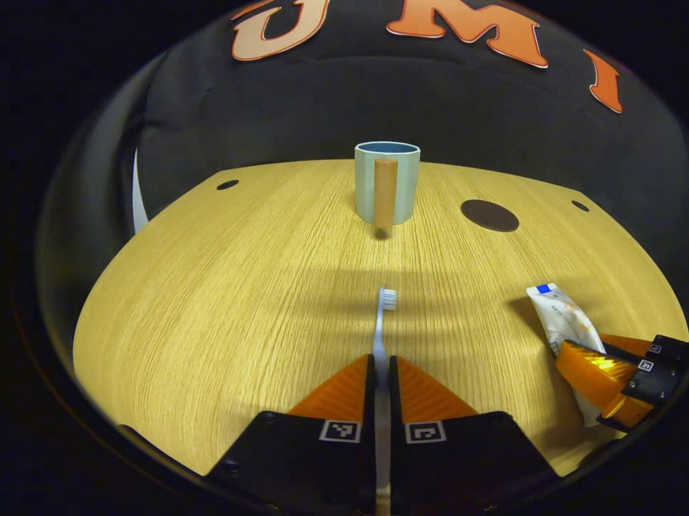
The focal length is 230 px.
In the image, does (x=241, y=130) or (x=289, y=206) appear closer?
(x=289, y=206)

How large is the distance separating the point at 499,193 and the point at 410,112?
0.27m

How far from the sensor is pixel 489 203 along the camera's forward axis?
0.970ft

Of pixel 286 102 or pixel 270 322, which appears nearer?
pixel 270 322

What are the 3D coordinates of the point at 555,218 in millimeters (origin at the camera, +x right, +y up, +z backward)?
(359, 83, -266)

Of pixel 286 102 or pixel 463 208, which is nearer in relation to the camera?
pixel 463 208

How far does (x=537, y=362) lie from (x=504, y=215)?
0.802 ft

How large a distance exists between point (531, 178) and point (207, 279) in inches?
28.29

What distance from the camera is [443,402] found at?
0.08 m

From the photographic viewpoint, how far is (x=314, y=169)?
1.462 feet

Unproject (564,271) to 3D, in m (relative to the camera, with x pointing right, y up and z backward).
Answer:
(0.258, -0.018, -0.178)

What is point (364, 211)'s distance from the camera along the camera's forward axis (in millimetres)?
269

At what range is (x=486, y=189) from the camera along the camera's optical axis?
1.132ft

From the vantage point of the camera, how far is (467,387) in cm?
11.6

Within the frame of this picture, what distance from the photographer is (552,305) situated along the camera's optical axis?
0.12 meters

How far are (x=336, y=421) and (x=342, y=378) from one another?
0.04 meters

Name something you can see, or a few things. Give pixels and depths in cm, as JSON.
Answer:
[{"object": "cup", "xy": [386, 180], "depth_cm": 19.4}, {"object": "worktop", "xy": [219, 287], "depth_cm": 20.8}, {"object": "toothbrush", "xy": [380, 350], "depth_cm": 14.8}]

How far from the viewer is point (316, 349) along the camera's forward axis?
0.508ft
